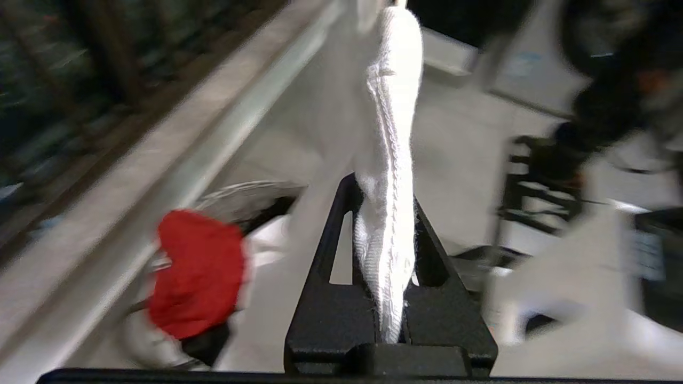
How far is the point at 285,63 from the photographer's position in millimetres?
1130

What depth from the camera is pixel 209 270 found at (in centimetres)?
55.5

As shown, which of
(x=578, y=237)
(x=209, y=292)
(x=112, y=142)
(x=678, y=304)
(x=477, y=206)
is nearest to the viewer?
(x=678, y=304)

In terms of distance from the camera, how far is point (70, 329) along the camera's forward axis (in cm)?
68.1

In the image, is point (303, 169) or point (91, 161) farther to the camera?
point (303, 169)

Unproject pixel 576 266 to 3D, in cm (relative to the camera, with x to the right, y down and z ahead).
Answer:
(22.0, 6.6, 32.1)

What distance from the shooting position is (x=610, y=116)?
0.47 metres

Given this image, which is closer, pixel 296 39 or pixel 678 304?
pixel 678 304

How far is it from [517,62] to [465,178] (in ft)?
1.74

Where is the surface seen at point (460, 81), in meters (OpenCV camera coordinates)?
(0.496, -0.477, 1.436)

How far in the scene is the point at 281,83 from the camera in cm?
117.7

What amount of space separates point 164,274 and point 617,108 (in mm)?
708

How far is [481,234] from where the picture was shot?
41.12 inches

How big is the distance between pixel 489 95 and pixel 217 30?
3.484ft

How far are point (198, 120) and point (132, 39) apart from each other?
0.21 m

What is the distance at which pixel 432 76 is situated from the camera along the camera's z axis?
144.0cm

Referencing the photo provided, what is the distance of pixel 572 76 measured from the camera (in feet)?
4.02

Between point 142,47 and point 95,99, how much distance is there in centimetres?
15.2

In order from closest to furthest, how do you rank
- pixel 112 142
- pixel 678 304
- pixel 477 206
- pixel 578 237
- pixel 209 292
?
pixel 678 304, pixel 578 237, pixel 209 292, pixel 112 142, pixel 477 206

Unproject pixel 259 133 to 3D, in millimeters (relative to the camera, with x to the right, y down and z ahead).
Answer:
(-268, -206, 1136)

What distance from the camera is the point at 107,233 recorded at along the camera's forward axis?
667 mm

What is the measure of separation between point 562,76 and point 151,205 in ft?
4.59

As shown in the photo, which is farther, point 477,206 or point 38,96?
point 477,206
